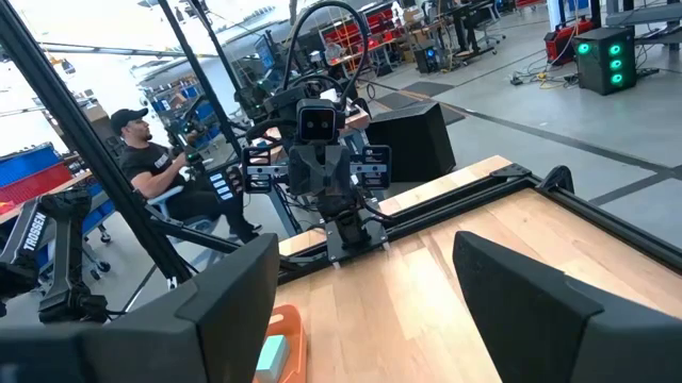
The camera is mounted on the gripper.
> For the log: distance between the spot at x=292, y=215 and the spot at x=645, y=131? In feet, please. Reply in plain English.
Measured in 3D, the distance from the spot at x=292, y=215 to the spot at x=645, y=131 is 7.7 feet.
> Give me the depth of the spot at x=231, y=194. In feet, please. Reply in plain English.
The photo places the spot at x=231, y=194 at a depth of 6.6 feet.
> Is the spot at x=88, y=255 less than 27 feet out from the lens?
Yep
> What depth does the camera see the spot at x=292, y=215 at? In feet, please. Reply in plain English.
Seen from the camera, the spot at x=292, y=215 lies at a depth of 6.8 feet.
> Can you measure the spot at x=231, y=194 to the spot at x=111, y=255? In feet, please. Reply in plain English.
The spot at x=231, y=194 and the spot at x=111, y=255 sit about 8.7 feet from each other.
> Is the spot at x=469, y=127 more than 9 feet from where the picture was taken?
Yep
> I need the actual distance from the spot at x=469, y=127 to the spot at x=98, y=243, not the on-screen one. In feet, please. Reply in plain English.
Straight-line distance, the spot at x=469, y=127 to the spot at x=98, y=243: 13.5 feet.
